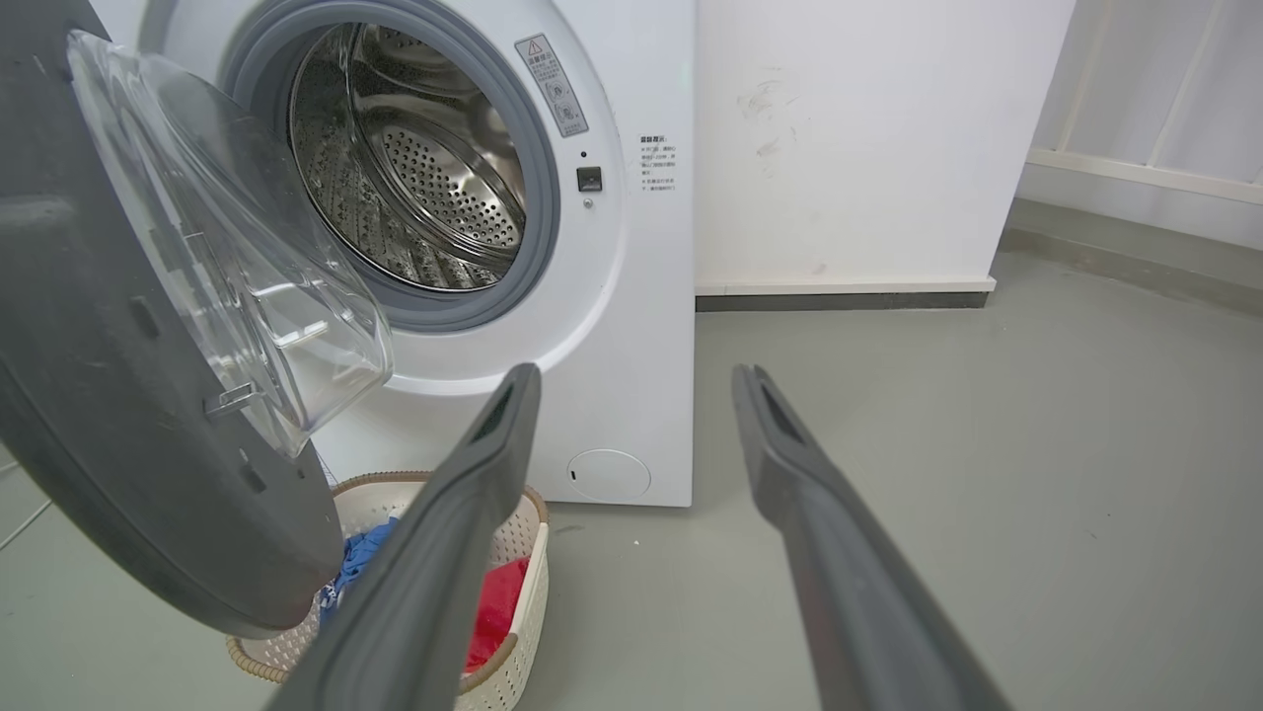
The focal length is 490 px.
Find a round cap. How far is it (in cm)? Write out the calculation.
Location: (609, 475)
Edges: (568, 474), (650, 478)
Apparent size = sqrt((650 - 568)^2 + (478 - 474)^2) = 82 px
Actual size: about 11.2 cm
Depth = focal length * actual size / apparent size = 490 * 11.2 / 82 = 66.9 cm
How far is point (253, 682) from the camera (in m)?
0.548
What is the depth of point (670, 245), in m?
0.461
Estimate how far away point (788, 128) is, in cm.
93.2
